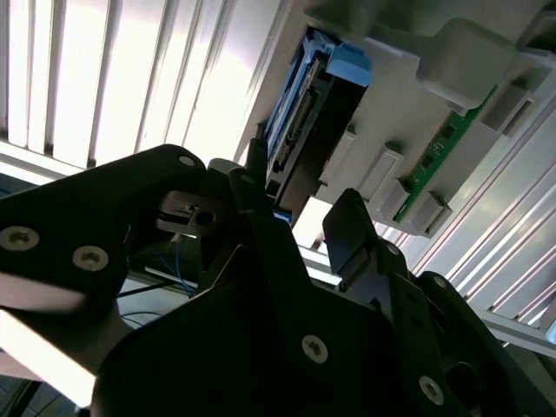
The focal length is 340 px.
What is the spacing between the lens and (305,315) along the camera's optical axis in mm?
70

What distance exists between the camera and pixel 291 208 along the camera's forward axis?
166mm

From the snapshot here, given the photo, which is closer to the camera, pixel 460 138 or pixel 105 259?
pixel 105 259

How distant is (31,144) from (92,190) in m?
0.306

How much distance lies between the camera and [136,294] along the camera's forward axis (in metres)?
1.339

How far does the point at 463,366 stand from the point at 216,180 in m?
0.091

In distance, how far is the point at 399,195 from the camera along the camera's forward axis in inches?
12.14

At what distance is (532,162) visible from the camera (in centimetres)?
31.4

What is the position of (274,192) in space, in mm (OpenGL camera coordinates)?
(-1, 7, -162)

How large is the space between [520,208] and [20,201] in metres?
0.401

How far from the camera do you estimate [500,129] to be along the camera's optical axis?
0.884 ft

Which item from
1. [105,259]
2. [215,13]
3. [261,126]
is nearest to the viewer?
[105,259]

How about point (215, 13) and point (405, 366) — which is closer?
point (405, 366)

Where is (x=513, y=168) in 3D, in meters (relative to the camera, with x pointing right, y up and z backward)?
(0.221, 0.036, -0.318)

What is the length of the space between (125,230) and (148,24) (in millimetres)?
240

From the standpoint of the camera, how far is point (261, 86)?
28.2 cm

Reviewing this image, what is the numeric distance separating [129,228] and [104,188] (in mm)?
12

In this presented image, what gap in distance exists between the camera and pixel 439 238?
14.23 inches

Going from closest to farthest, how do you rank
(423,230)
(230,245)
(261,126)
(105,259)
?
(105,259), (230,245), (261,126), (423,230)

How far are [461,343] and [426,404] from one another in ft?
0.148

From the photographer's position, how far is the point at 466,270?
0.384 m

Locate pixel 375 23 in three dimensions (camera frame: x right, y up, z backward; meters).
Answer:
(0.074, 0.137, -0.256)

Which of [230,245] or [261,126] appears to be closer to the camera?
[230,245]
